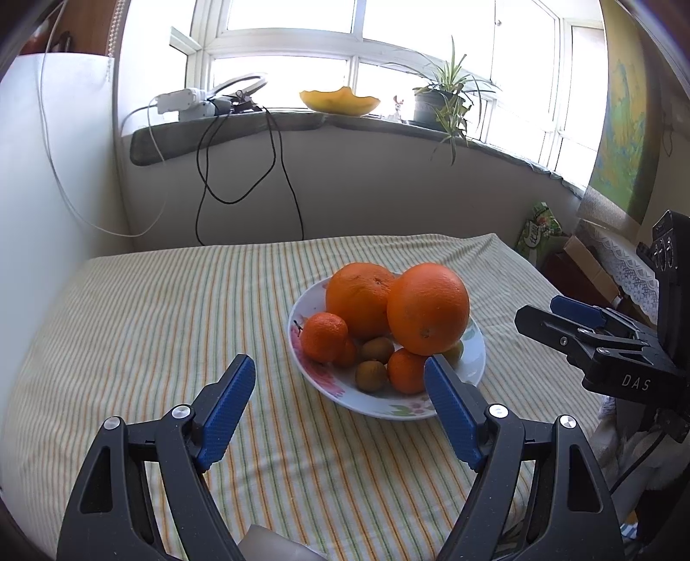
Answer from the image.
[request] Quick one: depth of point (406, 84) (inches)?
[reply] 40.8 inches
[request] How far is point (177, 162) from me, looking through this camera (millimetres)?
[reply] 419 millimetres
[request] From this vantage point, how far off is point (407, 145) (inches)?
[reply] 20.6 inches
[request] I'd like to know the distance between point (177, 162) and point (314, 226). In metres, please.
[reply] 0.342 metres
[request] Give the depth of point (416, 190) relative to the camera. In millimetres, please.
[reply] 596 millimetres
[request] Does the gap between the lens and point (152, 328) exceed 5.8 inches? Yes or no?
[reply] Yes
